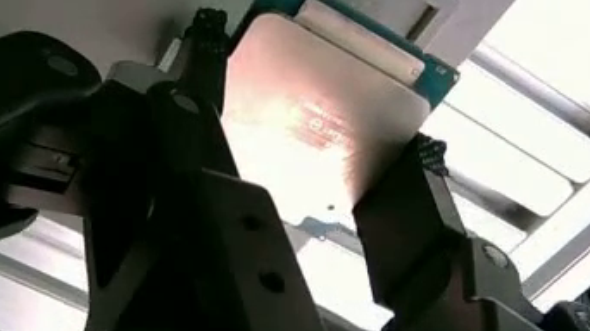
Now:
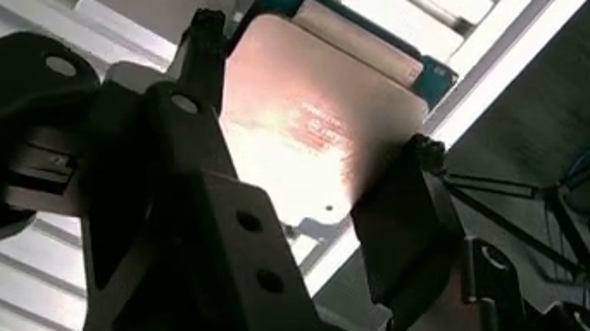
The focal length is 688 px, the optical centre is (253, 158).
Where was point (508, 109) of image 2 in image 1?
hidden
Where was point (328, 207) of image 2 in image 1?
moved
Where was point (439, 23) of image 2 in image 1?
[489, 212]
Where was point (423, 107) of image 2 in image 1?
moved
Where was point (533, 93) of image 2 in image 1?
hidden
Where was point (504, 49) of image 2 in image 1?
[582, 245]
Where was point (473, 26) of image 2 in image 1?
[539, 216]
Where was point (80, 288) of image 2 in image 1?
out of view
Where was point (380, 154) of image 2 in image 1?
moved
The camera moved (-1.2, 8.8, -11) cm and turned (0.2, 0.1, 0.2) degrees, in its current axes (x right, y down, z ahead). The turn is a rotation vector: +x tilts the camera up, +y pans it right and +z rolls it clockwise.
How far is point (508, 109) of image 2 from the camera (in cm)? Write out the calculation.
In image 1: hidden, so can't triangulate
Depth ≈ 134.2 cm
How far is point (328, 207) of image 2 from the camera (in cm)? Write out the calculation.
In image 1: it moved, so can't triangulate
Depth ≈ 15.5 cm
